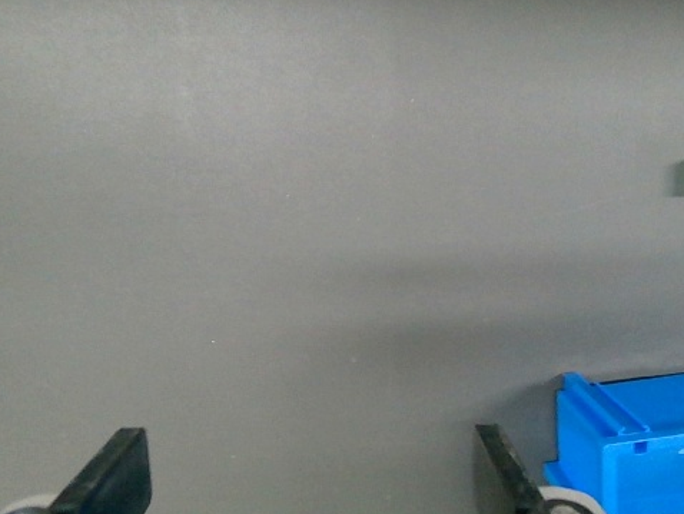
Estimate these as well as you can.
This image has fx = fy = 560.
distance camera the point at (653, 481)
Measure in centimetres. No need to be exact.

68 centimetres.

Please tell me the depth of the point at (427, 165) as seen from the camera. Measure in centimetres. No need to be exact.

60 centimetres.

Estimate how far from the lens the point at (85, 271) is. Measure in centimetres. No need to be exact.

60 centimetres.

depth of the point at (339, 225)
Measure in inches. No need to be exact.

24 inches.

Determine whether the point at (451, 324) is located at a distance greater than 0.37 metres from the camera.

Yes.

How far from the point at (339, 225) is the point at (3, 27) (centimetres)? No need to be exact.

39 centimetres.

